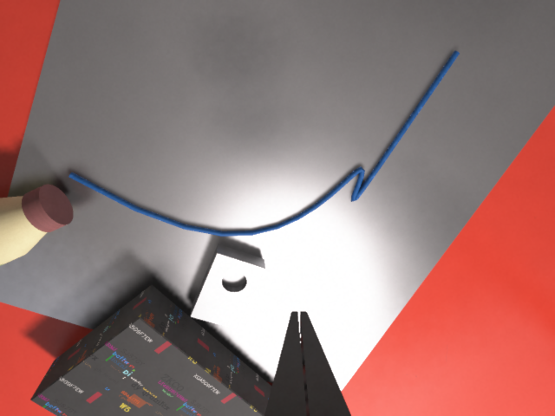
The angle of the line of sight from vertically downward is 24 deg.
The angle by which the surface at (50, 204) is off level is 90 deg.
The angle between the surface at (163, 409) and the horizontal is 0 deg.
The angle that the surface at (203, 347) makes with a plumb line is 0 deg.
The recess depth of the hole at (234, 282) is 0.8 cm.
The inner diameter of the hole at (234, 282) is 2.0 cm.
